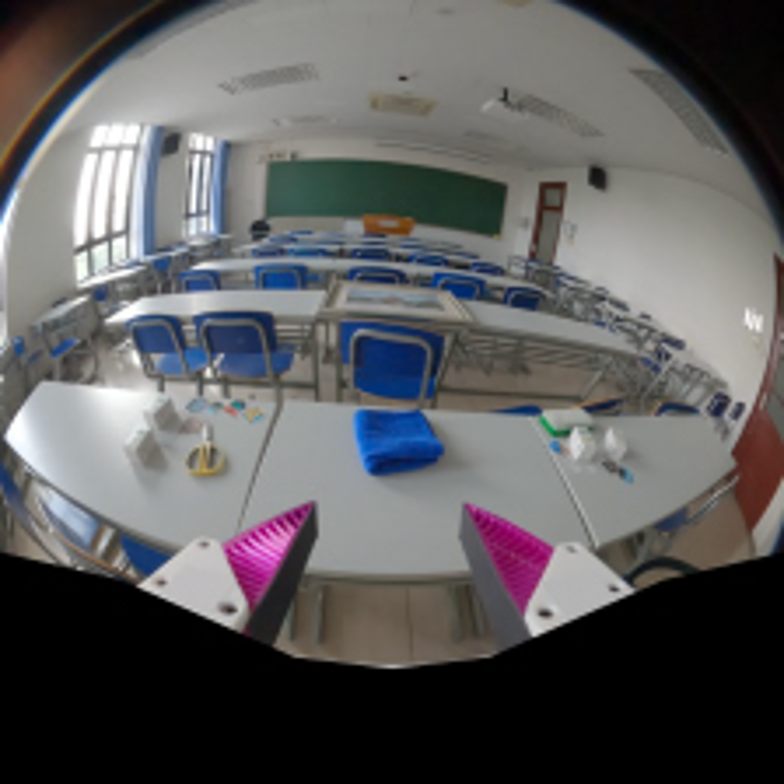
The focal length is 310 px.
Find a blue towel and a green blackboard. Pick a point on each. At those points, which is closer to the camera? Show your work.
Blue towel: pixel (390, 442), depth ≈ 56.5 cm
Green blackboard: pixel (299, 190), depth ≈ 543.4 cm
Depths: 56.5 < 543.4
Closer: blue towel
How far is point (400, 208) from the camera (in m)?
5.966
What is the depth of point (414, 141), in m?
4.967
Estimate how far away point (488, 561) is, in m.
0.101
